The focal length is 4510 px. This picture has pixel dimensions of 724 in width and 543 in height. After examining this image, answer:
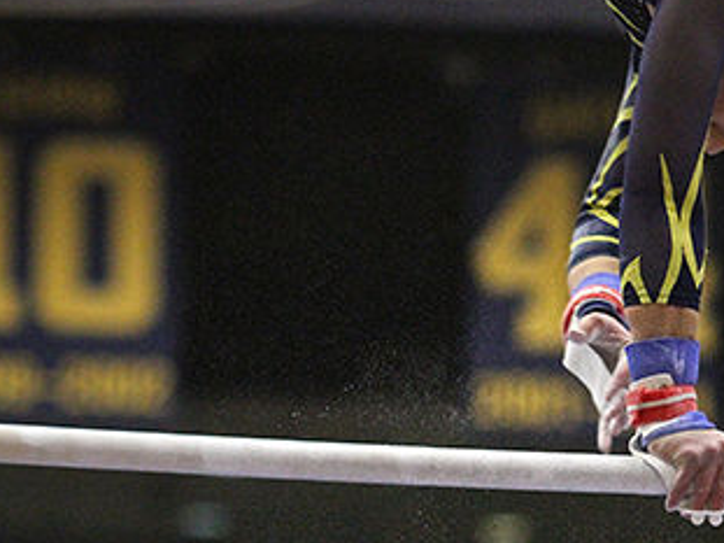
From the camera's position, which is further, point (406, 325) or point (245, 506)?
point (245, 506)

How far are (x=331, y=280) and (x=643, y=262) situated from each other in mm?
8104

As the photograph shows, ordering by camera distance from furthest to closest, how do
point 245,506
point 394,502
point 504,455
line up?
point 245,506 → point 394,502 → point 504,455

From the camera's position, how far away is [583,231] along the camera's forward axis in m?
6.17

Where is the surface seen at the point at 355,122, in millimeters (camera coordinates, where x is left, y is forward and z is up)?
(21, 13857, 457)

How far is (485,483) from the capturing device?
5548 mm

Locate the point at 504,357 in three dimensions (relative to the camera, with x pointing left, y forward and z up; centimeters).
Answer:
(-42, 1340, -26)

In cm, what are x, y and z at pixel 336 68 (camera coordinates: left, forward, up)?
(8, 1397, 63)

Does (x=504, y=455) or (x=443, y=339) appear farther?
(x=443, y=339)

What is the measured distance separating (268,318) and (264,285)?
205mm

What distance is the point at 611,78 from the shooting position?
14095 millimetres

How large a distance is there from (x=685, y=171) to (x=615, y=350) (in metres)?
0.74

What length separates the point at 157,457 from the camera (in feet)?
18.1

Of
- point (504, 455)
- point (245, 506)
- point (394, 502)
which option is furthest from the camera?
point (245, 506)

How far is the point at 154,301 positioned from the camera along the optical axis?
1392cm

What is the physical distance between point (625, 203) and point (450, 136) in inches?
335

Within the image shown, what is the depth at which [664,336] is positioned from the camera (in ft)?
17.4

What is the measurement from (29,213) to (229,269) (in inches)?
27.6

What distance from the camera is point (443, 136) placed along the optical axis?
13.8m

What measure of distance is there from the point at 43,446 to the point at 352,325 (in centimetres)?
822

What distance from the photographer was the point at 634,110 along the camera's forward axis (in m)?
5.32

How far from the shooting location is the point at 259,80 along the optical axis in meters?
14.0
